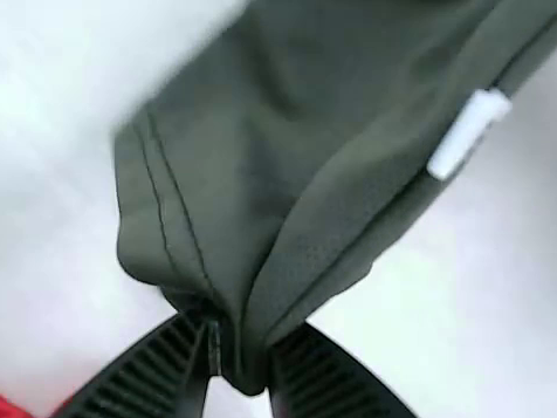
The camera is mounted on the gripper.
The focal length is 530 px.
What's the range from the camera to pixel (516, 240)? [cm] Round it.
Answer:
24 centimeters
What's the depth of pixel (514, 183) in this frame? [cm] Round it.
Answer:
23 centimeters
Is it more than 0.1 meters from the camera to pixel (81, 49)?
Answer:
yes
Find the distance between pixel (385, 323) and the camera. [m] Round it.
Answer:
0.25 meters
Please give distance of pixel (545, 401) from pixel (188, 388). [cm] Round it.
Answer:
22 centimeters
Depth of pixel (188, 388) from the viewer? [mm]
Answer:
101 millimeters
